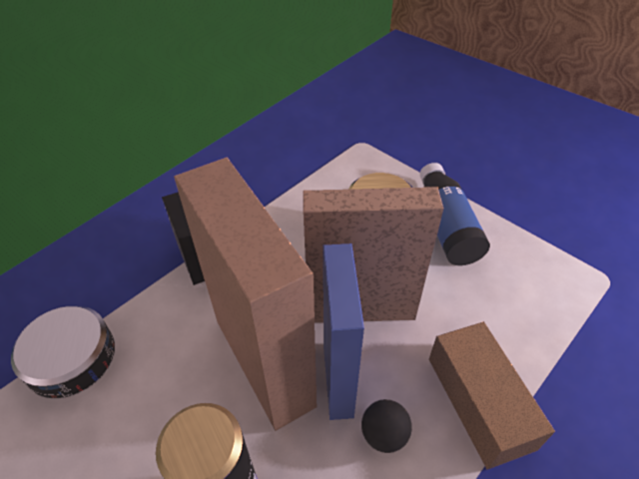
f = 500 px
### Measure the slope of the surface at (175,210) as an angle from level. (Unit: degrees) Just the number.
0

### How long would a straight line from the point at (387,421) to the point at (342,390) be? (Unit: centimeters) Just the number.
4

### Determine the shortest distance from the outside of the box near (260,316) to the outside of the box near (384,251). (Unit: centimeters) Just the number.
4

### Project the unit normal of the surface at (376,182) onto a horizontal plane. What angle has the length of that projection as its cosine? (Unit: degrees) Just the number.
90

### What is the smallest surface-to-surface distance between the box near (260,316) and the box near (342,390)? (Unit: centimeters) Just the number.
1

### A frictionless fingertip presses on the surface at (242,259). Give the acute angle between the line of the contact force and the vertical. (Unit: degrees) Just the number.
0

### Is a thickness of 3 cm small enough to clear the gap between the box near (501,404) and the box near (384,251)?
Yep

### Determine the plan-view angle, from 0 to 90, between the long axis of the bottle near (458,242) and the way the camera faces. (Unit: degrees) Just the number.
9

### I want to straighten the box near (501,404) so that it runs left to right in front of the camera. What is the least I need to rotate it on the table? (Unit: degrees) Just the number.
72

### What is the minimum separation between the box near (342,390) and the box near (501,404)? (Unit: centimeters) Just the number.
8

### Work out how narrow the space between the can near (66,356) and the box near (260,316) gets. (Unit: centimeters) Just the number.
10

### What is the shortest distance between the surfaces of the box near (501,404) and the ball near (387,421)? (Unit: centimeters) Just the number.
5

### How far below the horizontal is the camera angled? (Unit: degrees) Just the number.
48

